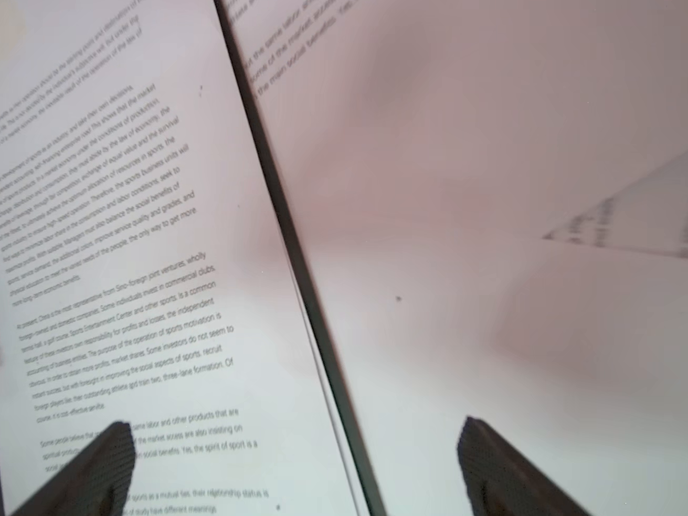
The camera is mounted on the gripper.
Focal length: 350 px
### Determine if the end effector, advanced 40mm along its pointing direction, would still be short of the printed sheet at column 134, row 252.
Yes

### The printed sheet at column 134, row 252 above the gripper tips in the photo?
Yes

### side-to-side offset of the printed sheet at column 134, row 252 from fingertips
Left by 7.7cm

